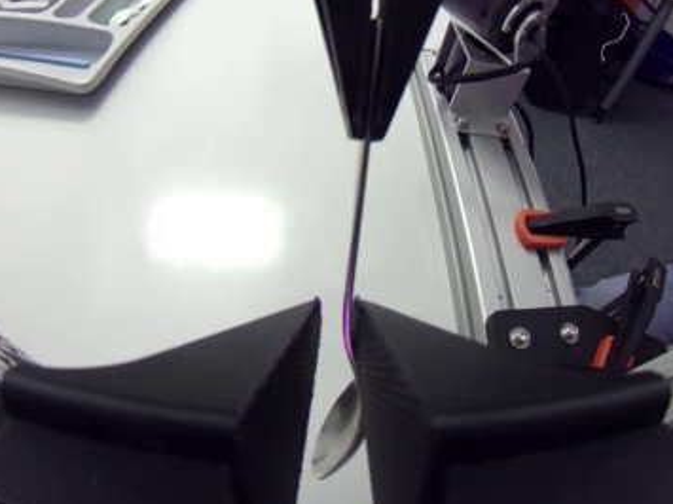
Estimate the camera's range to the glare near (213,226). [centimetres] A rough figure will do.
It's 30cm away.
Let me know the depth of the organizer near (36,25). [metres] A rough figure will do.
Looks like 0.37m.
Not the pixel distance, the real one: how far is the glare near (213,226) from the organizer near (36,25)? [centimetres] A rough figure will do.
I'd say 33cm.
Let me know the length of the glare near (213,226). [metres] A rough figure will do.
I'd put the glare near (213,226) at 0.10m.
